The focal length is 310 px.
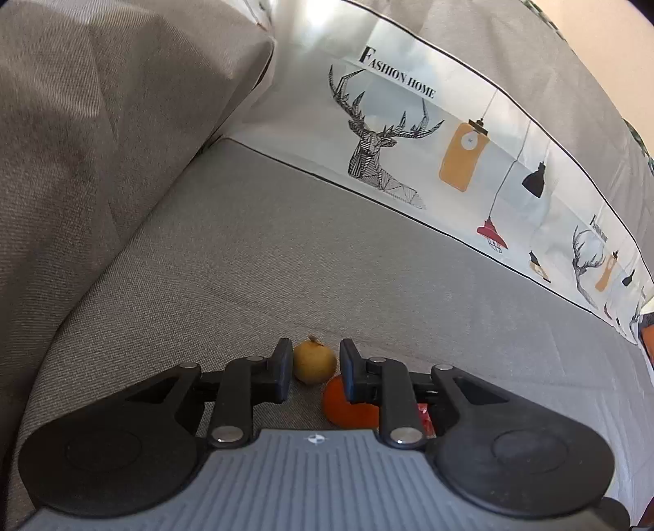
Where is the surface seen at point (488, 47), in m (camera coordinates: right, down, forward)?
(0.269, -0.357, 0.327)

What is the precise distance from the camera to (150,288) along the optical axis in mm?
153

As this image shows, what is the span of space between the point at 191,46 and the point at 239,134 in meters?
0.210

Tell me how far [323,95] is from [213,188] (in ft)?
0.804

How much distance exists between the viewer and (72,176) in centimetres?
8.2

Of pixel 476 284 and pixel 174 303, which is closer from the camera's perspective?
pixel 174 303

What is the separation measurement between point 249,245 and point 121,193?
10.8cm

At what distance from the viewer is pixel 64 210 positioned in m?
0.085

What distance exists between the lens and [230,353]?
0.532 feet

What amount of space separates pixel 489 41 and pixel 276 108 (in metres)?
0.362

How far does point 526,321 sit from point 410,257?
0.656 ft

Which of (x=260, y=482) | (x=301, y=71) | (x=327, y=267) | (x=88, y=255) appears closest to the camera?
(x=260, y=482)

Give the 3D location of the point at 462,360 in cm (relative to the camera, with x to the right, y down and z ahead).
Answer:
(12.9, 7.9, 24.6)

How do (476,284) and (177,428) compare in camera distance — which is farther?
(476,284)

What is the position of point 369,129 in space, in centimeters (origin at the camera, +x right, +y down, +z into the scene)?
(7.4, -20.9, 40.6)

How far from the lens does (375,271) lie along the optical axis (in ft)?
0.891

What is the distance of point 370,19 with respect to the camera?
313 mm

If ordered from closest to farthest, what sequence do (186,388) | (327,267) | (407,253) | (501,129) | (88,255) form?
(186,388) < (88,255) < (327,267) < (407,253) < (501,129)

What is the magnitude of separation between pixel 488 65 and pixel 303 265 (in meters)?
0.441

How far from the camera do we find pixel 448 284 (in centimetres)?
31.2

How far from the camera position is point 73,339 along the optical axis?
106mm

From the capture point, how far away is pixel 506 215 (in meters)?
0.478

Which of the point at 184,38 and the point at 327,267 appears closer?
the point at 184,38
